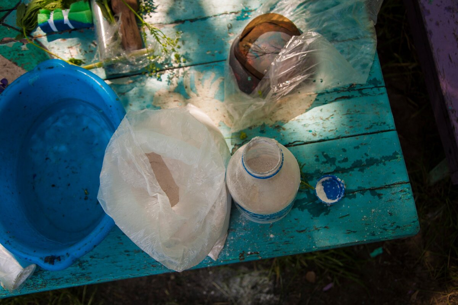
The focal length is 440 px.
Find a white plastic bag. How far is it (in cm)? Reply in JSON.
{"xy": [148, 196], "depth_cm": 73.6}
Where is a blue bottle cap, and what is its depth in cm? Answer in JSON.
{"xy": [329, 189], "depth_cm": 81.5}
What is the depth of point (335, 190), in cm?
81.4
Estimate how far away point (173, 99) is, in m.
0.872
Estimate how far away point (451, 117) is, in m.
0.856
